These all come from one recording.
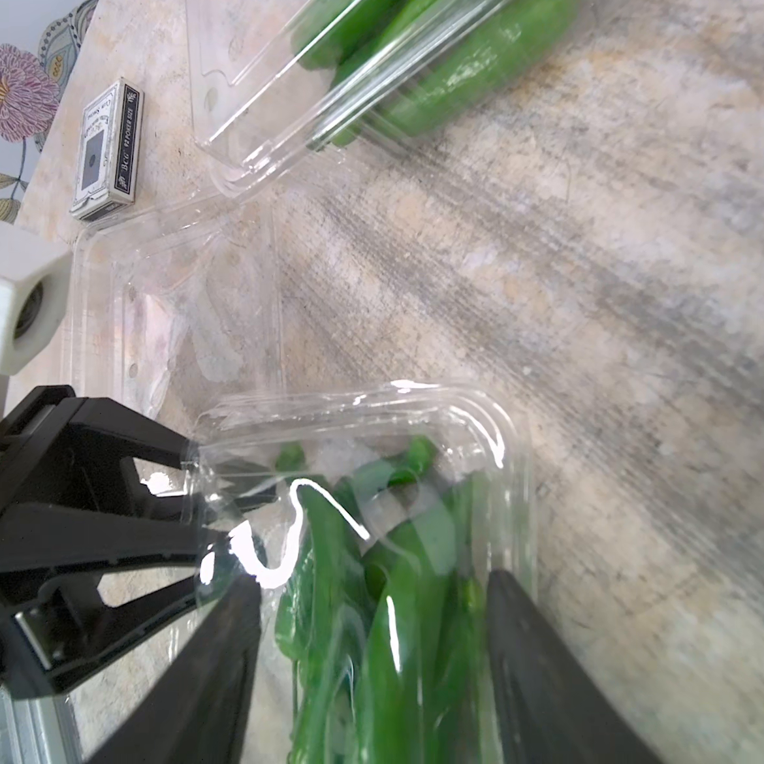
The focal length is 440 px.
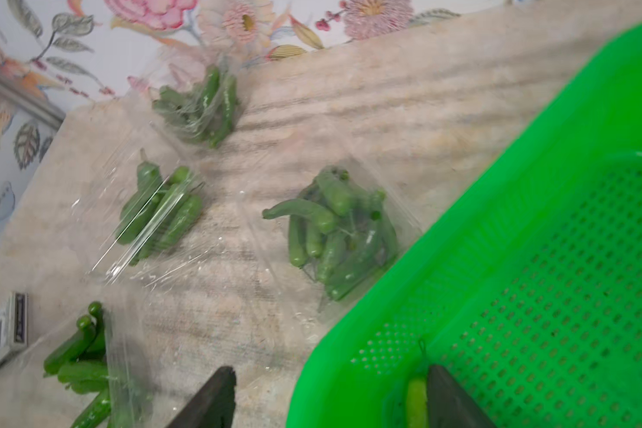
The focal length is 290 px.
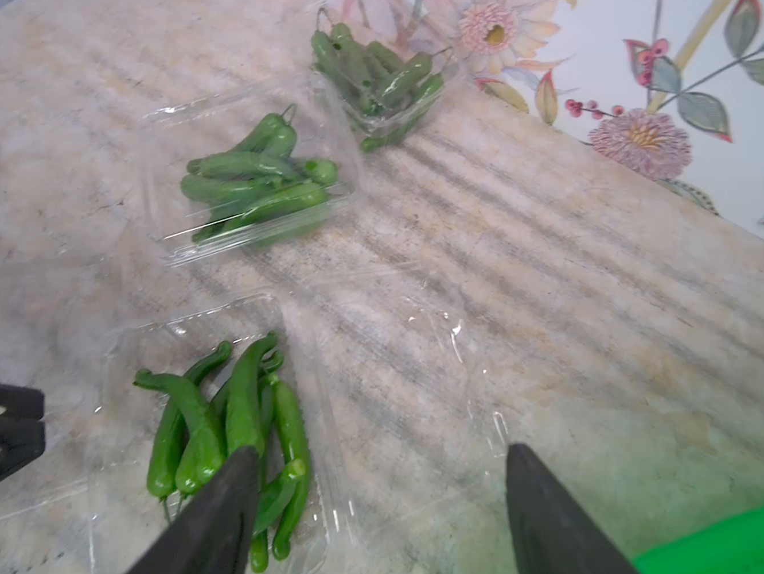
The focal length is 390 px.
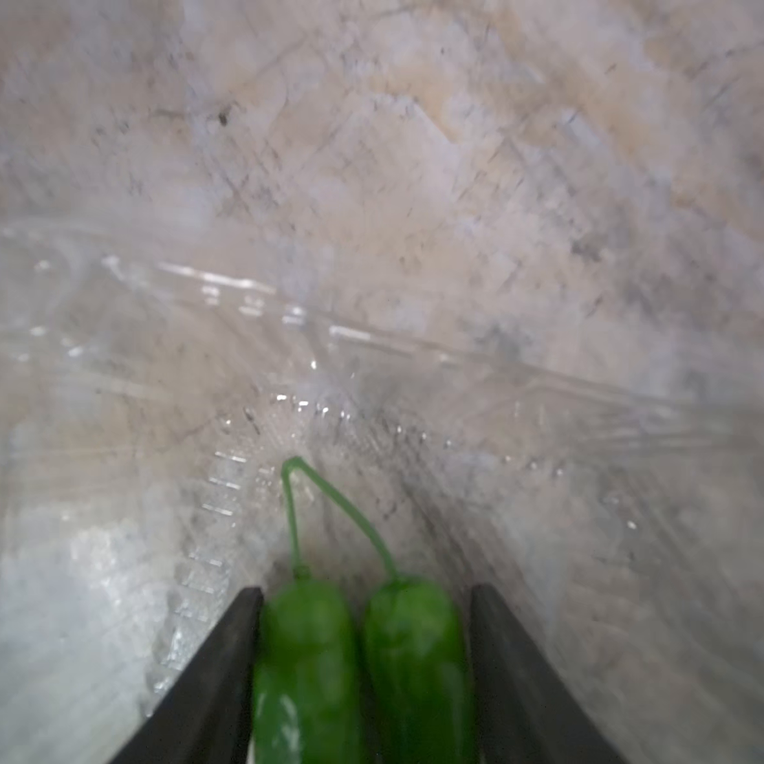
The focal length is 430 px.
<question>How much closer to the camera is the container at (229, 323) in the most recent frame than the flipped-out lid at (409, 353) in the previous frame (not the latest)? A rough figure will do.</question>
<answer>21cm.</answer>
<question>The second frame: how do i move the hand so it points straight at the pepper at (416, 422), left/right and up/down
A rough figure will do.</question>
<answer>Right: 6cm and down: 14cm.</answer>
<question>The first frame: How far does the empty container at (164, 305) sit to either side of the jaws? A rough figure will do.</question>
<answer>Left: 14cm.</answer>
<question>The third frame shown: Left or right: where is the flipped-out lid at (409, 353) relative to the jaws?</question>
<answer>Right.</answer>
